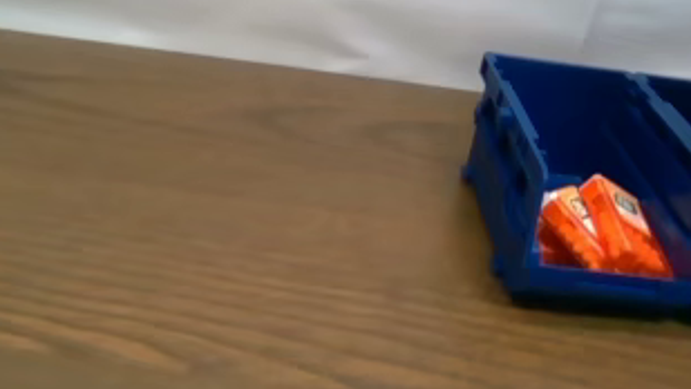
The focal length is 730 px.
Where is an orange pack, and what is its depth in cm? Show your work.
Location: (633, 247)
Edge pixels: (593, 176), (642, 274)
Size in the image = √((642 − 593)² + (274 − 176)²) = 110 px
Physical size ≈ 5.8 cm
Distance = focal length × physical size ÷ size in the image = 730 × 5.8 ÷ 110 = 38.5 cm
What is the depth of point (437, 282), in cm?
39.4
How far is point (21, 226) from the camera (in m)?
0.395
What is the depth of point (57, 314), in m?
0.342
